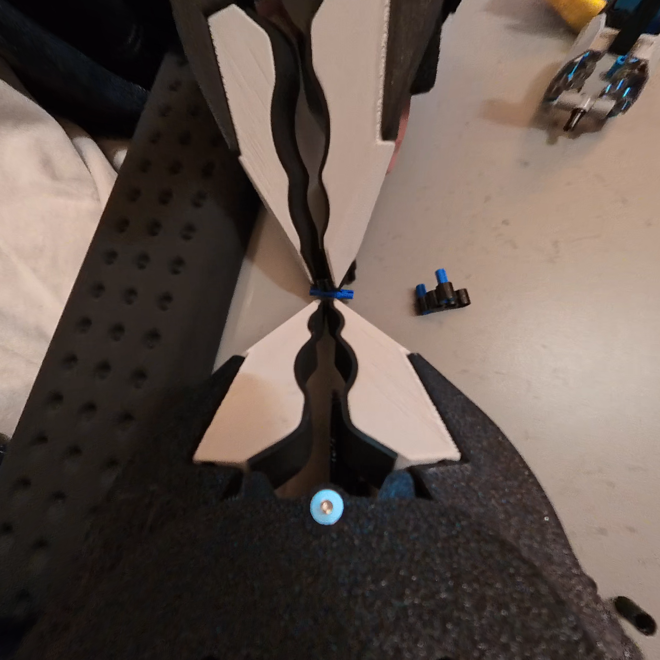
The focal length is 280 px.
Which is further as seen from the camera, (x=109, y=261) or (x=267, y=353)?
(x=109, y=261)

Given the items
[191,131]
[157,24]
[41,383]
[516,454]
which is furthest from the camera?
[157,24]

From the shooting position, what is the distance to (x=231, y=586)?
42 millimetres

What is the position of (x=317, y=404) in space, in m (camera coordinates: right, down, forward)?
(-0.007, 0.039, 0.145)

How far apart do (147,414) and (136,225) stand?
11.2cm

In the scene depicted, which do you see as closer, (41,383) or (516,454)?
(516,454)

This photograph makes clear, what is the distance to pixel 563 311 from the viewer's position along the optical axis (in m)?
0.135

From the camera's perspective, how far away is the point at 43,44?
0.613 ft

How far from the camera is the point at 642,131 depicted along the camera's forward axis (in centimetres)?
14.7

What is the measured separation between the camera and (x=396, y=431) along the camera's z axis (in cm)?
6.9

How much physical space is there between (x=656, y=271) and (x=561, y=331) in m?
0.052

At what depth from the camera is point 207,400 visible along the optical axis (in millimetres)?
78

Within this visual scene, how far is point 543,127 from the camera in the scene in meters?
0.158

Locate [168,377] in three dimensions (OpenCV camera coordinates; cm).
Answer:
(-8.4, 2.5, 14.4)

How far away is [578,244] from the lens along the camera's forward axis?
0.140 metres

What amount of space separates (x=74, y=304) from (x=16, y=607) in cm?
14.7

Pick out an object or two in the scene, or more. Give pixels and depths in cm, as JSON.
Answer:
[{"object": "dark perforated panel", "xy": [118, 285], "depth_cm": 15.9}]

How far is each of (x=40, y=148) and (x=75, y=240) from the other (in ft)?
0.229
